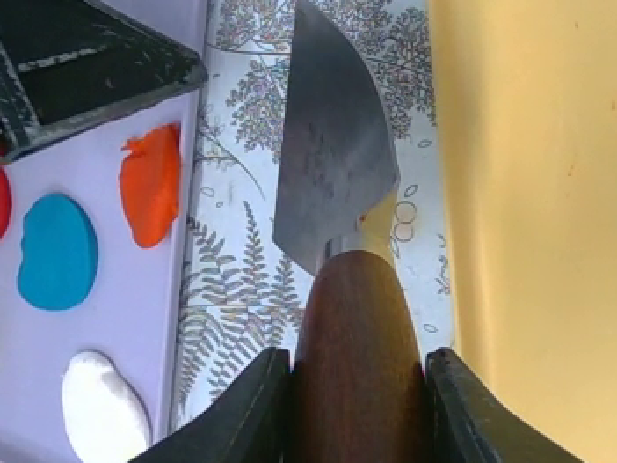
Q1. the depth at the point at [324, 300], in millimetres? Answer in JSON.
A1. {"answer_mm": 153}

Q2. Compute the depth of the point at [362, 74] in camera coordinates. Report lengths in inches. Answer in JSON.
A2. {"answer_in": 8.9}

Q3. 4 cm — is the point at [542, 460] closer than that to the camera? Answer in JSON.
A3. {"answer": false}

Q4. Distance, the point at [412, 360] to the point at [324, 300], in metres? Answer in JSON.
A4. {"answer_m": 0.025}

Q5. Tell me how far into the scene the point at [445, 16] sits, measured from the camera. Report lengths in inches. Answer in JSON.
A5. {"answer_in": 11.5}

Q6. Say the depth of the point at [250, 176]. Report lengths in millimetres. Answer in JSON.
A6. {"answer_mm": 352}

